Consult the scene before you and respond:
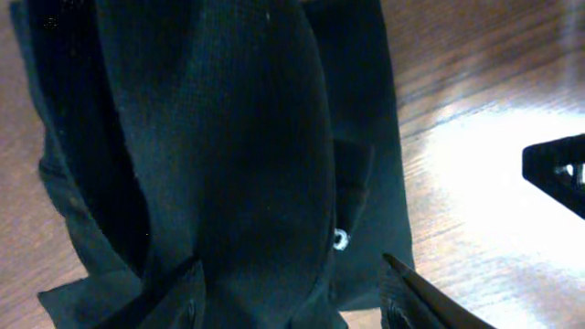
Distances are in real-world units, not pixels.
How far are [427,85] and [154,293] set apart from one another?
6.41 inches

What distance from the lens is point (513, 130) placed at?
16.9cm

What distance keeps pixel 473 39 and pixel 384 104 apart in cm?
5.7

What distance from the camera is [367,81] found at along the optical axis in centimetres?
16.3

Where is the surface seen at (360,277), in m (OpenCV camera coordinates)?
(0.045, 0.075, 0.198)

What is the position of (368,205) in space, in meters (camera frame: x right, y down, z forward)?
(0.046, 0.025, 0.183)

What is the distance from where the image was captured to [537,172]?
0.119 metres

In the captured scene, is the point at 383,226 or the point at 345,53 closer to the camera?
the point at 345,53

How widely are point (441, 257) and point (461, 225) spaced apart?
26 millimetres

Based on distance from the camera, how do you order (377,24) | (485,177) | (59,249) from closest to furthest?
(377,24)
(485,177)
(59,249)

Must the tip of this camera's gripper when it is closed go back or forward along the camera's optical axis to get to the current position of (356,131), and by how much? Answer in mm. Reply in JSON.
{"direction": "forward", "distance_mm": 76}

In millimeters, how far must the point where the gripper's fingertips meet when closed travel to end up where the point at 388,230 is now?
112

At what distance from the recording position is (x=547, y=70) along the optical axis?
0.524 feet

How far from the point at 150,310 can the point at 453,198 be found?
0.584 ft

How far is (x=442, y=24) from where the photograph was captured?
0.157m

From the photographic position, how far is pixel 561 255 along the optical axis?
7.52 inches

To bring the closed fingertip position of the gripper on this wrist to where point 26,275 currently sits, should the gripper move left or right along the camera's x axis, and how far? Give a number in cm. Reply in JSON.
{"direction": "left", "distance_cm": 20.0}

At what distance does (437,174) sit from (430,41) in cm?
7.6

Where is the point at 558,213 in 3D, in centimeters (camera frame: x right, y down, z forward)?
(16.4, 3.0, 18.3)

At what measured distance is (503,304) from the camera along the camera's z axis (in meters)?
0.204

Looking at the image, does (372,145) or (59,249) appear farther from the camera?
(59,249)

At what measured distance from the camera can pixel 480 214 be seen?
0.609ft

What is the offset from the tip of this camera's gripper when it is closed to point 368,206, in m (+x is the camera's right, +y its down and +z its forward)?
(0.047, -0.008, 0.089)

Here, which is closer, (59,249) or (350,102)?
(350,102)

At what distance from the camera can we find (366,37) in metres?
0.157

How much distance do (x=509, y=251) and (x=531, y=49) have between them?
0.408 ft

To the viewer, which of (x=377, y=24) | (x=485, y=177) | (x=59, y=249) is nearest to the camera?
(x=377, y=24)
